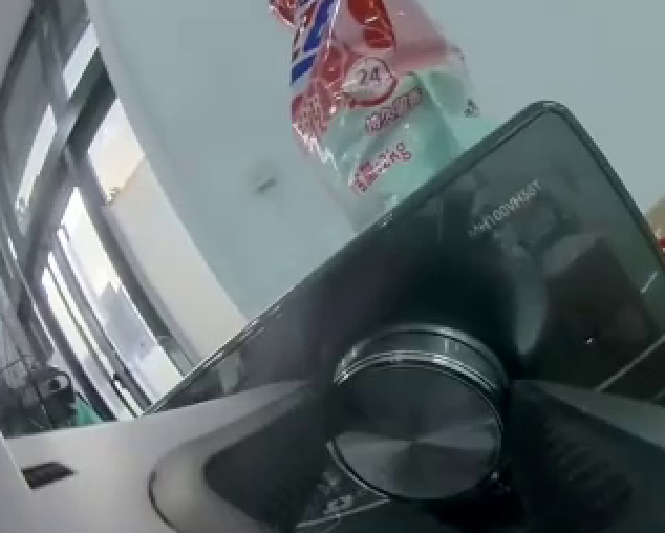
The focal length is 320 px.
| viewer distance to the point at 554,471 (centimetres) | 6.2 |
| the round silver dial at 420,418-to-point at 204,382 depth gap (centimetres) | 6.2 |
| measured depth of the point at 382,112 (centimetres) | 15.0 |
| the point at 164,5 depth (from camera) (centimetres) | 101.1 |
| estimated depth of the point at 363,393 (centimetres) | 9.4 |
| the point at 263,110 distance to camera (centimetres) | 95.1 |
